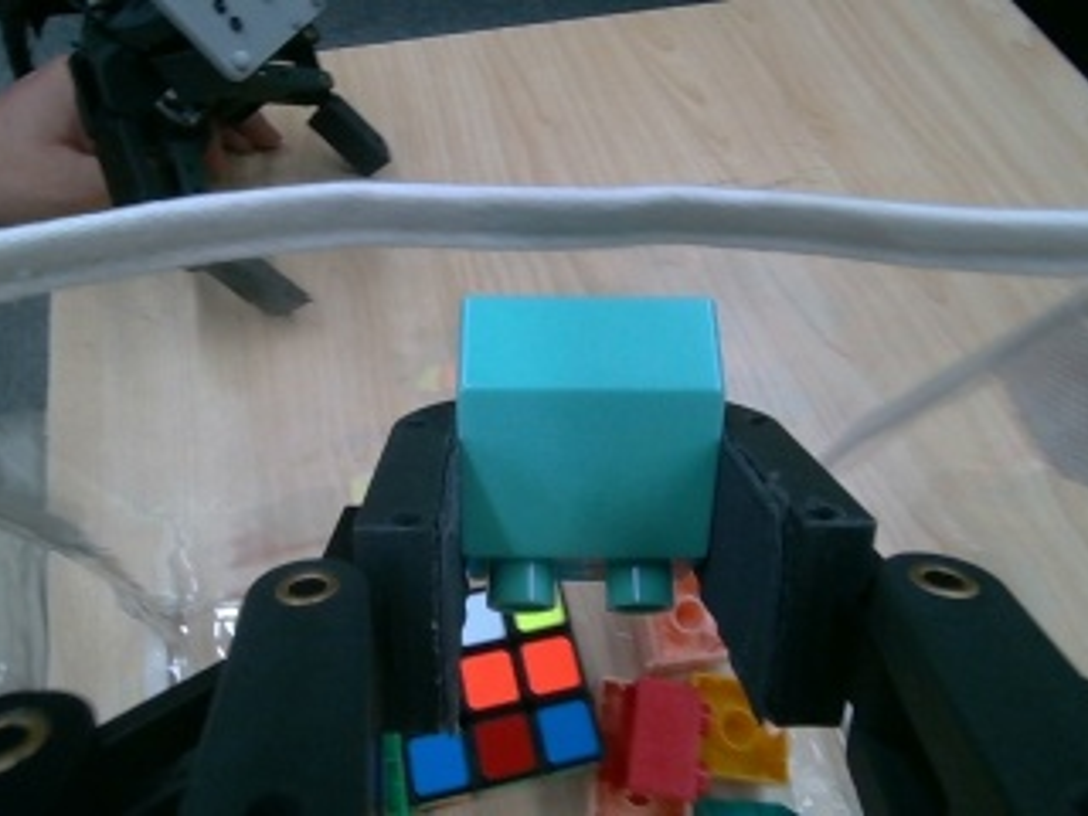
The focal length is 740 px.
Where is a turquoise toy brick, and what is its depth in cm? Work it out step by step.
Location: (589, 382)
Opposite edges: (460, 453), (715, 453)
Apparent size = 715 - 460 = 255 px
Real size ≈ 3.2 cm
Depth = focal length × real size / apparent size = 740 × 3.2 / 255 = 9.3 cm
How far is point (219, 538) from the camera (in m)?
0.28
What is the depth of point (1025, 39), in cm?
46.6
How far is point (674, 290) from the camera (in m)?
0.35
